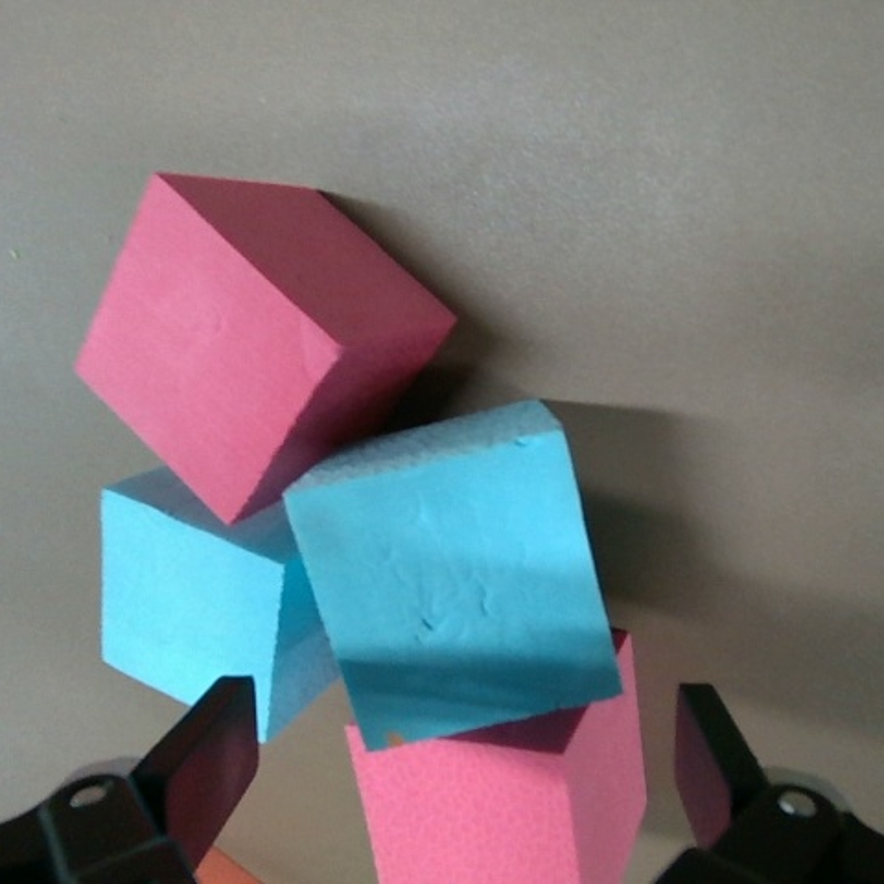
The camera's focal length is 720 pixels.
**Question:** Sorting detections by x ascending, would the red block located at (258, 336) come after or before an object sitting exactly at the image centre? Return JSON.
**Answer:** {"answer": "before"}

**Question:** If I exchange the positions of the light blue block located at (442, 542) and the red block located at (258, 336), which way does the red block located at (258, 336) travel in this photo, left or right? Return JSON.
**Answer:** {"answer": "right"}

